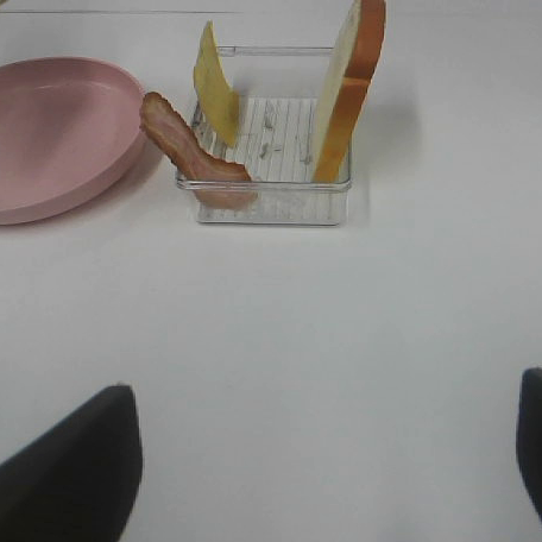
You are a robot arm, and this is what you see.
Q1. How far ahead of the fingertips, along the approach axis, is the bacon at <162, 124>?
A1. 13.4 inches

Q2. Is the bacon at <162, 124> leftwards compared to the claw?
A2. yes

